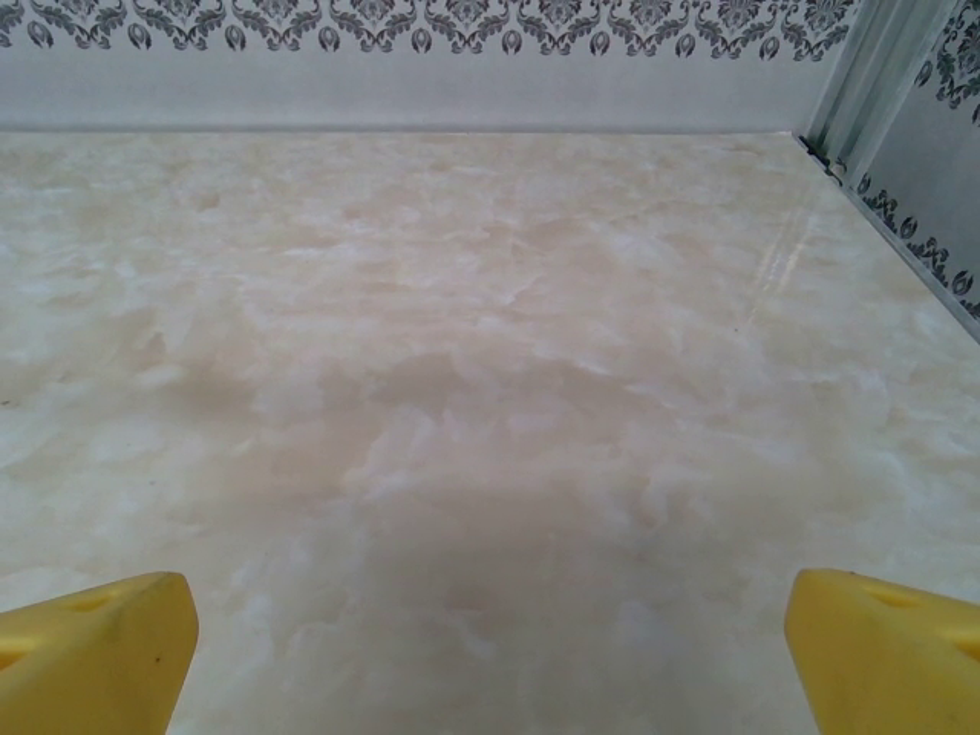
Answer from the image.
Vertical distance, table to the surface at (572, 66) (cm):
3.4
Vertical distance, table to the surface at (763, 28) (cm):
6.2
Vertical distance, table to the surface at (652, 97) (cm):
1.5
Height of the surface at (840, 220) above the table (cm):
0.0
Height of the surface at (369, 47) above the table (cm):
4.3
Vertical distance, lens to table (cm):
18.2
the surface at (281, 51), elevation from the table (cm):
4.0
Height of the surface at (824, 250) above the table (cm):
0.0
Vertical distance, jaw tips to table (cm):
9.1
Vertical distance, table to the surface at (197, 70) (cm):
2.7
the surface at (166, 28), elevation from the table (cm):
5.2
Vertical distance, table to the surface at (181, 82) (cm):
1.9
